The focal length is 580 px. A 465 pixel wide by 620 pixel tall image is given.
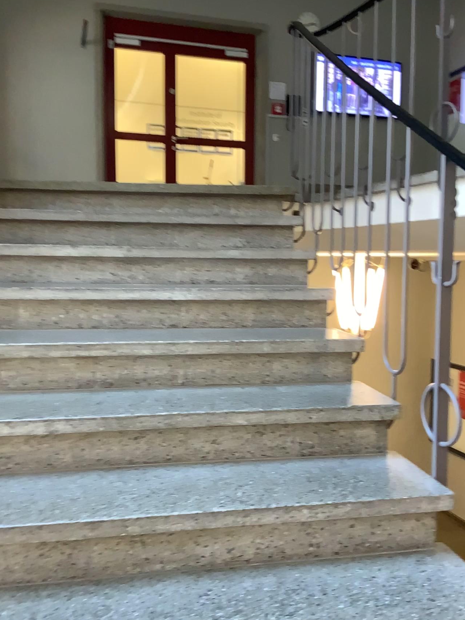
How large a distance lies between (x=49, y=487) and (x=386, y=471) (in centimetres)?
93

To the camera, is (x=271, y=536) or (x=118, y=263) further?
(x=118, y=263)

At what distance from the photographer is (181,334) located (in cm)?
213

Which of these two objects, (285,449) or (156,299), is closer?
(285,449)

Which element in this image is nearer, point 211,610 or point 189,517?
point 211,610

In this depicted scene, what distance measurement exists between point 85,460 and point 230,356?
2.01 ft

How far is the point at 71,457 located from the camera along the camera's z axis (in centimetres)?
169

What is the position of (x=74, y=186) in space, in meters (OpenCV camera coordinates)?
(-0.87, -0.67, 3.20)

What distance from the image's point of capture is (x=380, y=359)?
199 centimetres

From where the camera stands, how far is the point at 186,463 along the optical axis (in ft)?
5.69

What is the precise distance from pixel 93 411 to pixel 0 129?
2.39 metres

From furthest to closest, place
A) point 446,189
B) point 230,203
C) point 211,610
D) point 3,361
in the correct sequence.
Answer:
point 230,203, point 3,361, point 446,189, point 211,610

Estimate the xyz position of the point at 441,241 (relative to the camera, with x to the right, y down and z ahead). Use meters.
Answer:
(0.59, -0.19, 1.64)

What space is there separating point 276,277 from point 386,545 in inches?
50.2

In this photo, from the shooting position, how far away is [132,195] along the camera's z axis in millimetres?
3104

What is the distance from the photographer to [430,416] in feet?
5.61

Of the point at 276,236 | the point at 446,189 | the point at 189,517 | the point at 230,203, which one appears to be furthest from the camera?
the point at 230,203

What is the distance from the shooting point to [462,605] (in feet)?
4.37

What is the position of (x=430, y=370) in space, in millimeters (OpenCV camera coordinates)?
(586, 178, 1726)

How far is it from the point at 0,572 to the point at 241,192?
7.53 feet

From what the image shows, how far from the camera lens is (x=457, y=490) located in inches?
63.9

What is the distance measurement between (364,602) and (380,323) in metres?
0.96

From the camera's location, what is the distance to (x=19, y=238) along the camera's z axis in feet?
8.54
